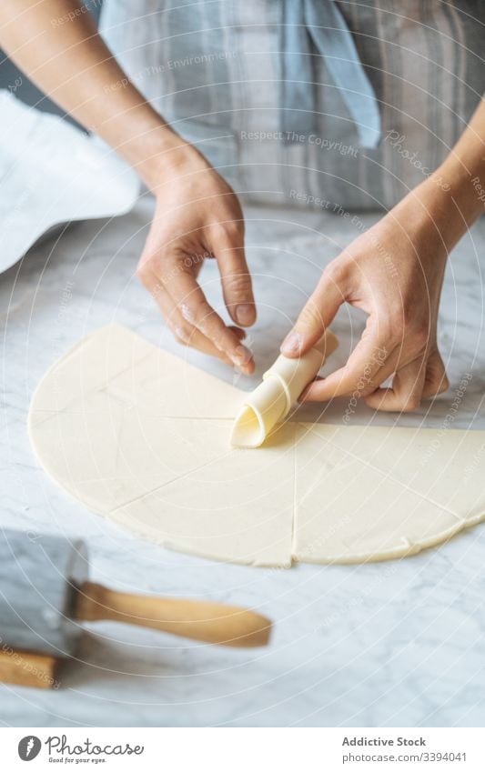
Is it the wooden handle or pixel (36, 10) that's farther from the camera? pixel (36, 10)
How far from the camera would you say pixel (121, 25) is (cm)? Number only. 97
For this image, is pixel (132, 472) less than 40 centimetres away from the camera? No.
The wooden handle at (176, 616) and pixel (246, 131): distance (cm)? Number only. 44
